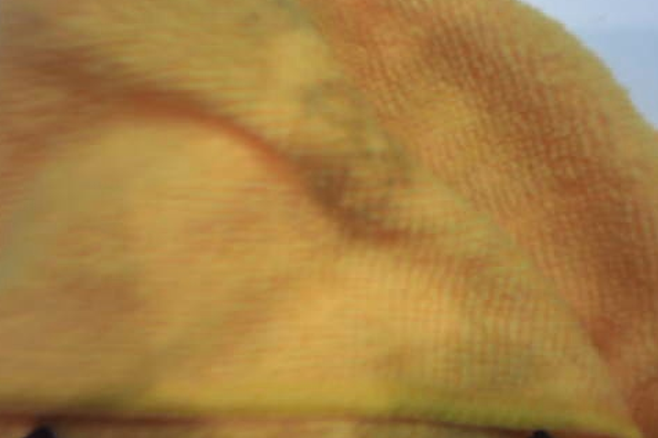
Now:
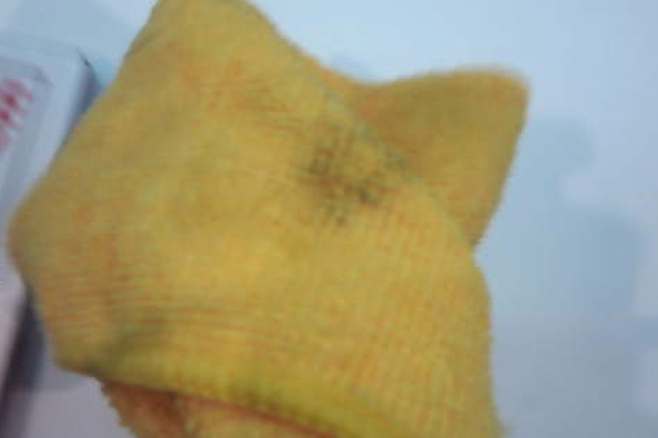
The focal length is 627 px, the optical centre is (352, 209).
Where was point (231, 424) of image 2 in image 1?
moved
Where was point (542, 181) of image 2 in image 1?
out of view
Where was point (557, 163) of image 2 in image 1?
out of view
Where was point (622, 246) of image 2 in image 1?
out of view
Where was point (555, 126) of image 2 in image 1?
out of view
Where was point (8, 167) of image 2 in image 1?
out of view
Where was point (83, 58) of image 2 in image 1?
out of view
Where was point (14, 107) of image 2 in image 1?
out of view
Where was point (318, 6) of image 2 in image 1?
out of view
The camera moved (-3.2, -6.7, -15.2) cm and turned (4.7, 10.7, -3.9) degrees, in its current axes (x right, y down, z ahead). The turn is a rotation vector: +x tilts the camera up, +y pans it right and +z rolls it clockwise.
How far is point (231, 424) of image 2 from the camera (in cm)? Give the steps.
Same point in image 1: it moved, so can't triangulate
Depth by eye ≈ 8.2 cm
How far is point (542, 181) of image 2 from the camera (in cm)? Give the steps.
Same point in image 1: out of view, so can't triangulate
Depth by eye ≈ 30.5 cm
